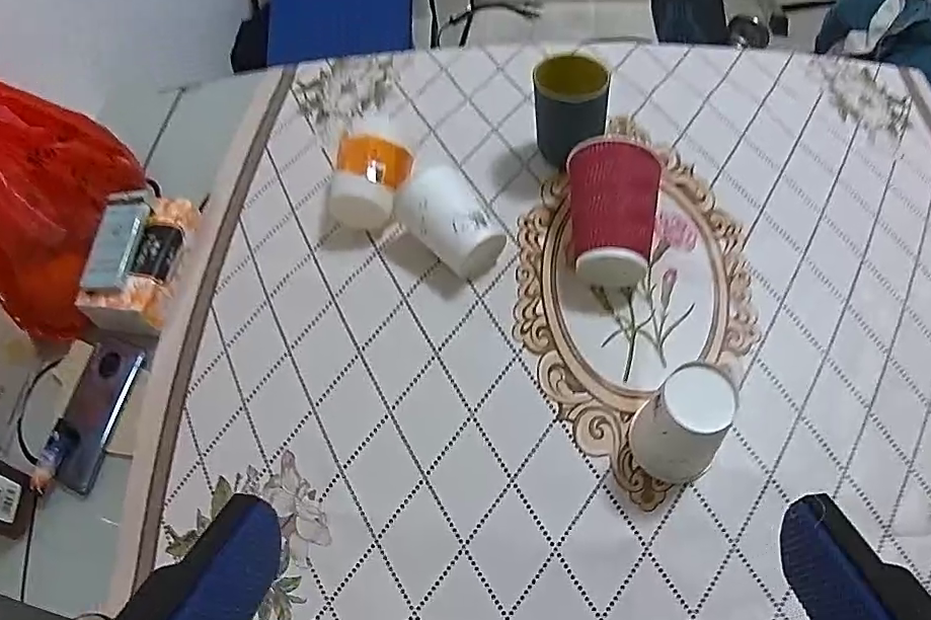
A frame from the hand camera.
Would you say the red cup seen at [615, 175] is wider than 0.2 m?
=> no
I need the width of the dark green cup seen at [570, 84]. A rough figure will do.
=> 0.07 m
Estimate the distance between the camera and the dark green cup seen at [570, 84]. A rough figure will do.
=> 0.58 m
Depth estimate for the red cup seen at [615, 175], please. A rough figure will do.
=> 0.53 m
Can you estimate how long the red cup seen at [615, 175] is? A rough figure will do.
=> 0.13 m
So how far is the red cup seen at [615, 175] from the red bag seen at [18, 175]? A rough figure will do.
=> 0.61 m
